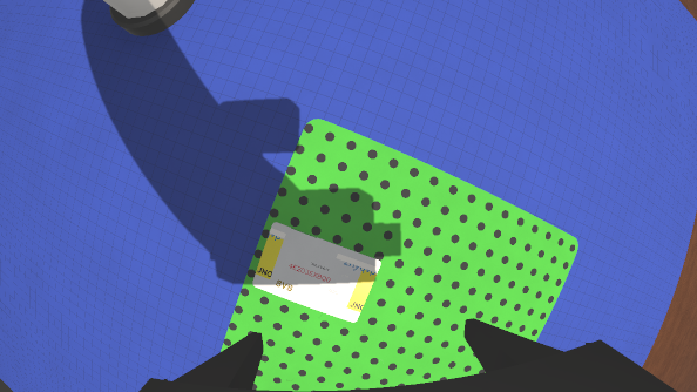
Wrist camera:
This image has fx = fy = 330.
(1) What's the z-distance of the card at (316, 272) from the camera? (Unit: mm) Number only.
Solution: 238
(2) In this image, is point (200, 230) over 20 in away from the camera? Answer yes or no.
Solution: no
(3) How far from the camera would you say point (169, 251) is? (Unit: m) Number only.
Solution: 0.235
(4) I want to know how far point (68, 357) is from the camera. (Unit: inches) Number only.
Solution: 9.3
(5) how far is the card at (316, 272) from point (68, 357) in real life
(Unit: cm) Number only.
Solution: 31.2
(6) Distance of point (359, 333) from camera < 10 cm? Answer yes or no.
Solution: no
